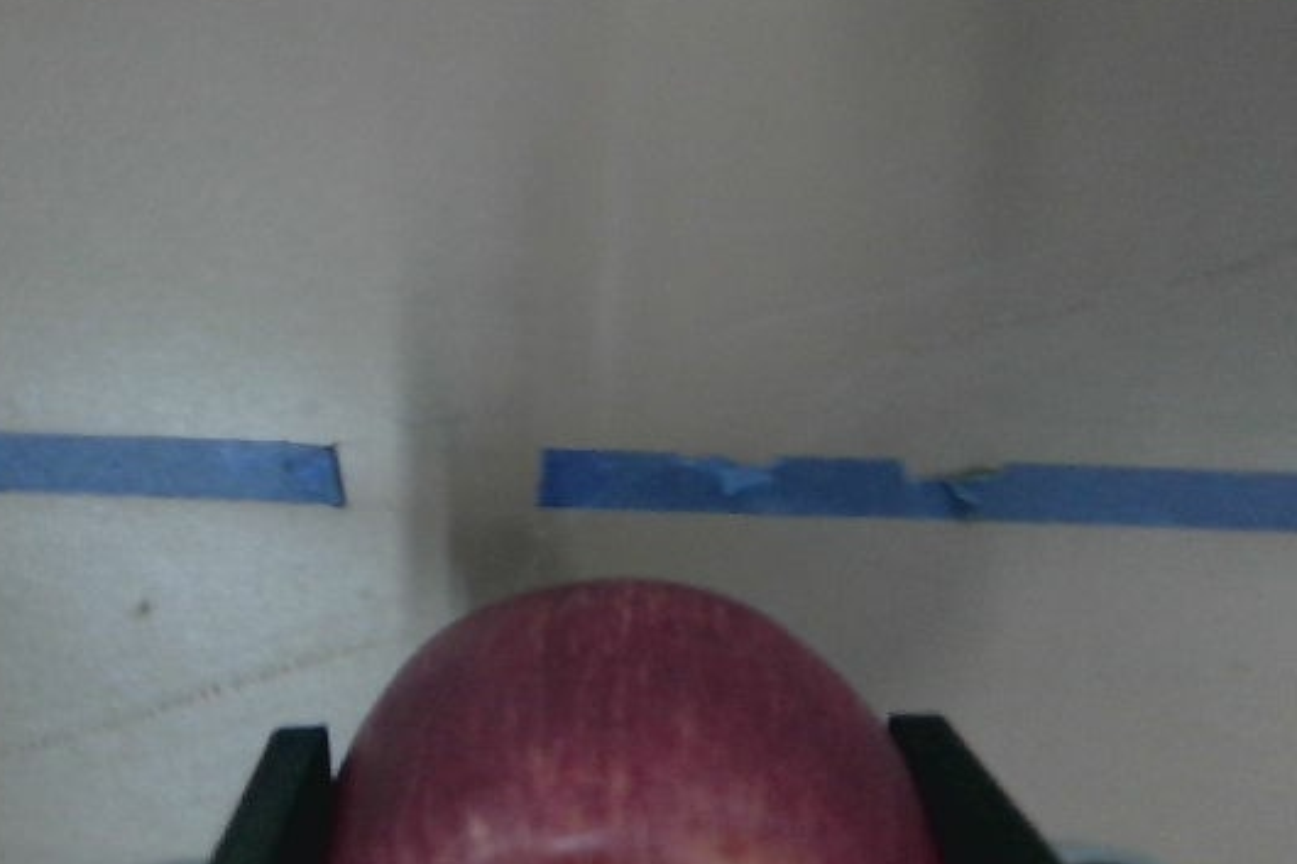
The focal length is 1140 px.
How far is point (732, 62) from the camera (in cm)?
17.8
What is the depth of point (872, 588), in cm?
19.0
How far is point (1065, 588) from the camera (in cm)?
19.0
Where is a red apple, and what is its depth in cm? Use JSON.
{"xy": [620, 759], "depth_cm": 12.1}
